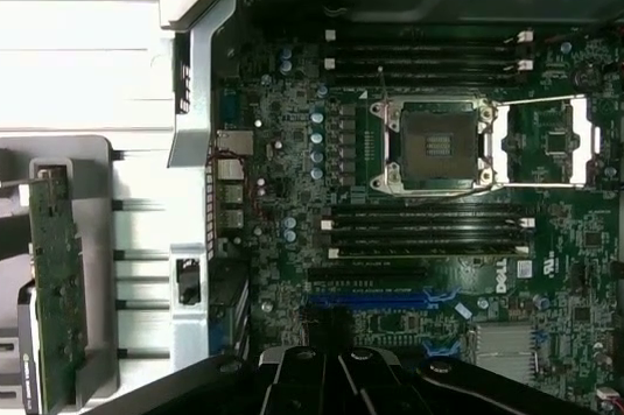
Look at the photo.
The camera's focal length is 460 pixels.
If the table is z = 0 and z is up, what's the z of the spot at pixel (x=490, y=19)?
2.6 centimeters
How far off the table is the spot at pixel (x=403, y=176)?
2.3 centimeters
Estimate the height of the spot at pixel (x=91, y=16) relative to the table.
0.0 centimeters
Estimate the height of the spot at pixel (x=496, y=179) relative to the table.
3.0 centimeters
